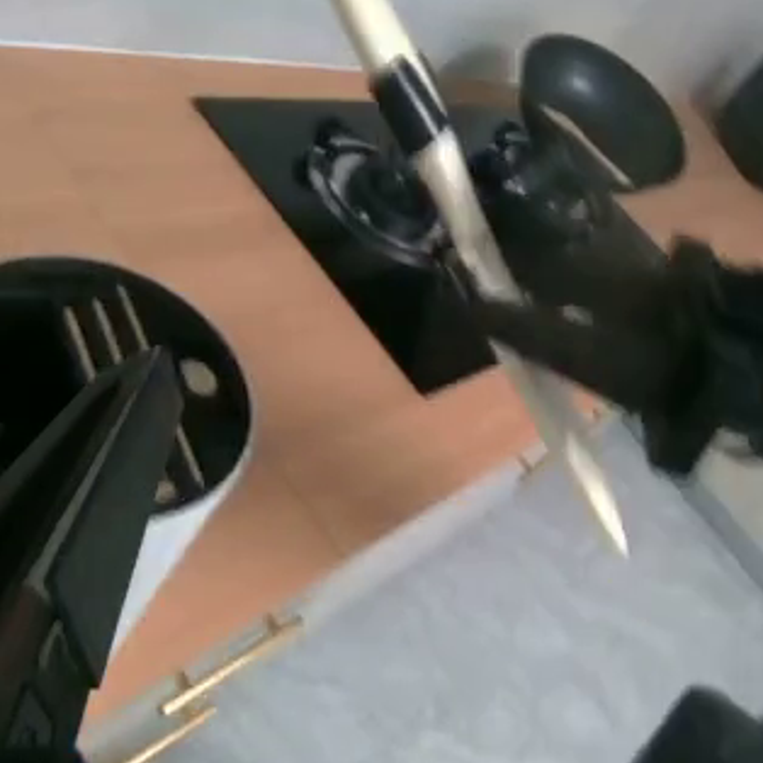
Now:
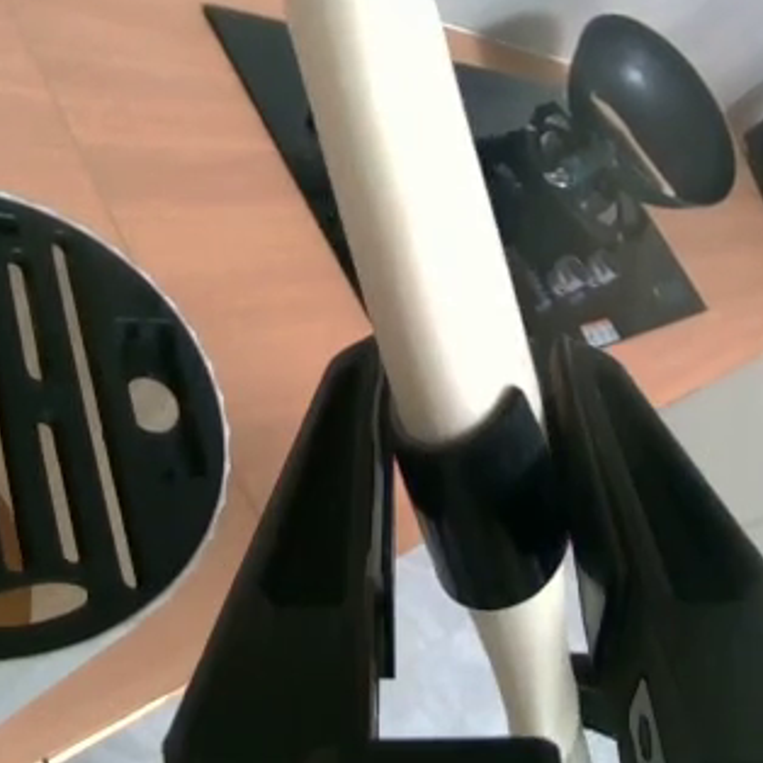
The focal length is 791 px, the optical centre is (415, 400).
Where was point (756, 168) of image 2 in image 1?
[727, 143]
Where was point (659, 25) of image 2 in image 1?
[596, 36]
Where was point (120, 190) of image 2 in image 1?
[149, 258]
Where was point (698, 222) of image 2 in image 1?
[667, 201]
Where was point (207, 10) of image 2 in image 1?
[197, 102]
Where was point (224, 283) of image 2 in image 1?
[243, 317]
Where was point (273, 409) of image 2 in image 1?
[296, 410]
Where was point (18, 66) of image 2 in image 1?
[57, 177]
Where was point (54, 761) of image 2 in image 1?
[167, 677]
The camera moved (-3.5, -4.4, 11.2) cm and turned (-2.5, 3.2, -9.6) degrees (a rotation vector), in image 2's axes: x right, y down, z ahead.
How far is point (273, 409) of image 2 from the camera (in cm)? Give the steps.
Same point in image 1: (296, 410)
Lens distortion: small
With the camera's turn undone = (296, 410) rotated by (2.5, -3.2, 9.6) degrees = (253, 352)
Disparity in y = 352 − 409 = -57 px
Pixels from centre = 352 − 400 = -48 px
Depth = (focal length × move down − pixels from centre × move ahead) ÷ disparity = (791 × (-4.4) − (-48) × 11.2) ÷ (-57) = (-3480.4 − (-537.6)) ÷ (-57) = -2942.8 ÷ (-57) = 51.6 cm
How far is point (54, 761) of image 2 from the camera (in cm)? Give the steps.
Same point in image 1: (167, 677)
Lens distortion: small
With the camera's turn undone = (167, 677) rotated by (2.5, -3.2, 9.6) degrees = (81, 595)
Disparity in y = 595 − 761 = -166 px
Pixels from centre = 595 − 400 = 195 px
Depth = (focal length × move down − pixels from centre × move ahead) ÷ disparity = (791 × (-4.4) − 195 × 11.2) ÷ (-166) = (-3480.4 − 2184) ÷ (-166) = -5664.4 ÷ (-166) = 34.1 cm
